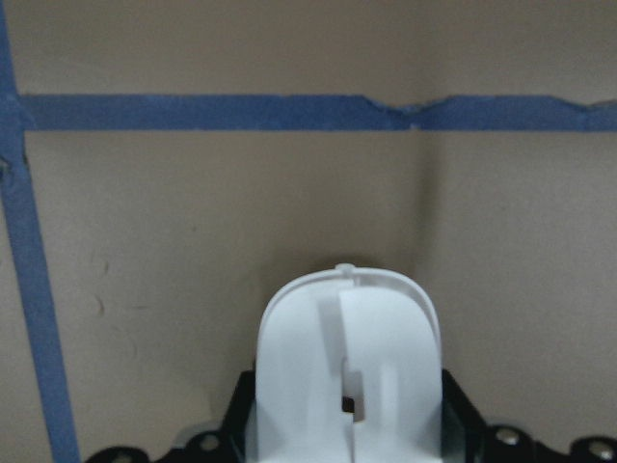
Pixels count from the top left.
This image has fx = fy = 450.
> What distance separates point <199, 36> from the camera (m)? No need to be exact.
0.12
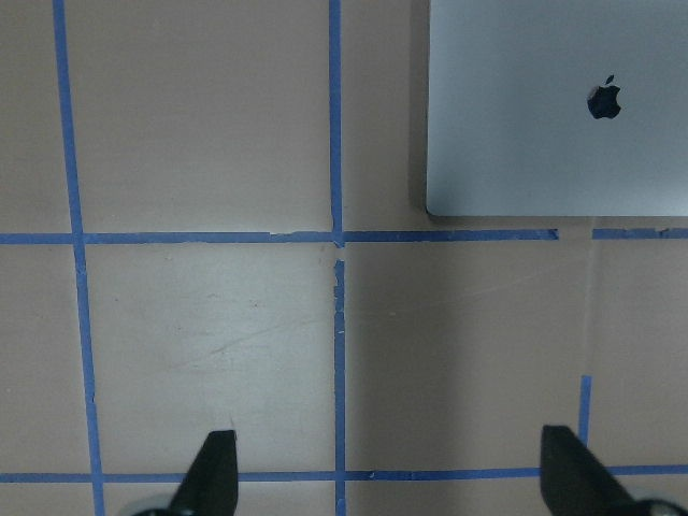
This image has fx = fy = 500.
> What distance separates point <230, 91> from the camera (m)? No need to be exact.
0.44
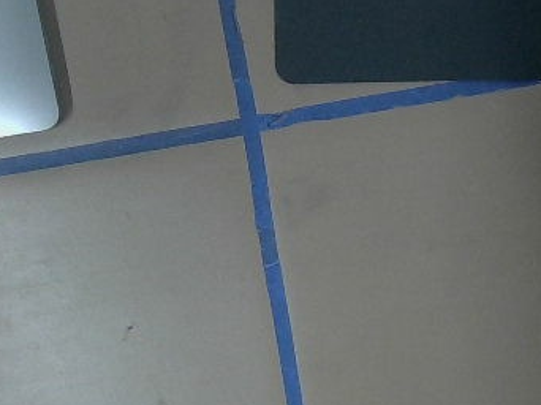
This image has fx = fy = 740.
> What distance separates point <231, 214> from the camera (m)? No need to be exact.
0.44
